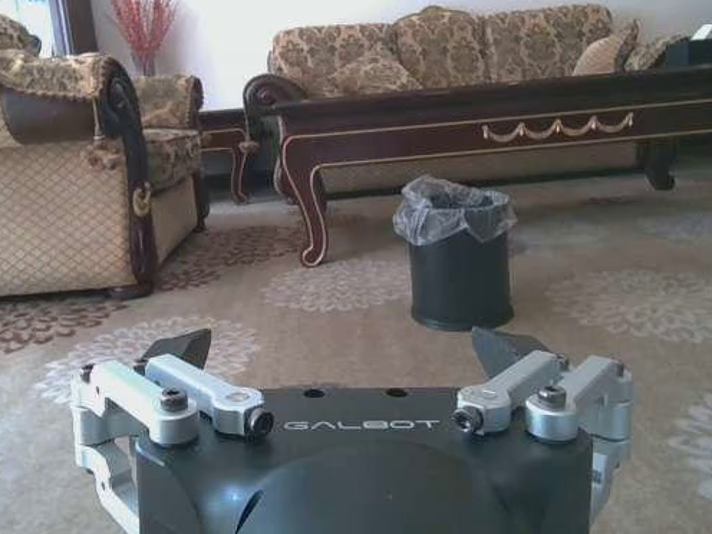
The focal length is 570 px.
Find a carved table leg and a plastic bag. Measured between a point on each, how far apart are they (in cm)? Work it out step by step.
Carved table leg: at (661, 152), depth ≈ 241.6 cm
Plastic bag: at (441, 216), depth ≈ 116.1 cm
Gap across the image ≈ 125.5 cm
Depth gap = 241.6 - 116.1 = 125.5 cm
Straight-line distance = sqrt(gap across the image^2 + depth gap^2) = sqrt(125.5^2 + 125.5^2) = 177.5 cm
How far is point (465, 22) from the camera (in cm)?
341.8
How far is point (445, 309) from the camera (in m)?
1.206
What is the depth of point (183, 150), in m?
1.920
